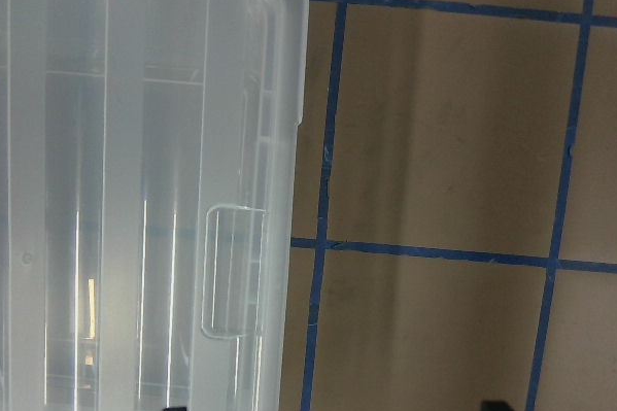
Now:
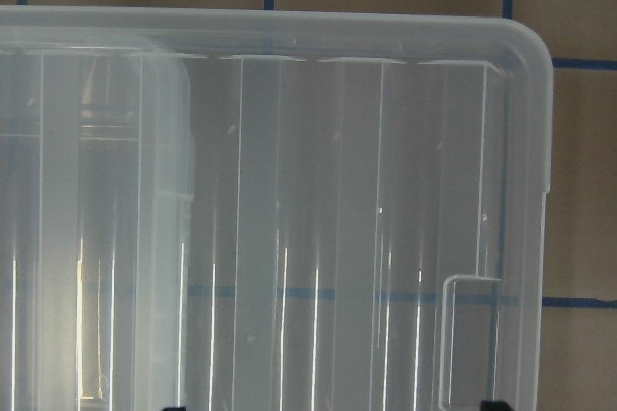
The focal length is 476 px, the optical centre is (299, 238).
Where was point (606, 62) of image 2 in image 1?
out of view
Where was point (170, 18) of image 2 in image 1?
out of view
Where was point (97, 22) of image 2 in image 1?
out of view
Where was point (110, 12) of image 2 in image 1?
out of view
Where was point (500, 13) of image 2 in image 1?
out of view
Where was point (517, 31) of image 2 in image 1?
out of view
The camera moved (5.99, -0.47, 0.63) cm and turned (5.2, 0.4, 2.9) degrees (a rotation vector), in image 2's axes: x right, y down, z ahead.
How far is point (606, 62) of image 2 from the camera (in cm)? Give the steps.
Same point in image 1: out of view, so can't triangulate
Estimated depth ≈ 47.1 cm
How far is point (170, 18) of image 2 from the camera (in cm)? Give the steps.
Same point in image 1: out of view, so can't triangulate
Estimated depth ≈ 31.6 cm
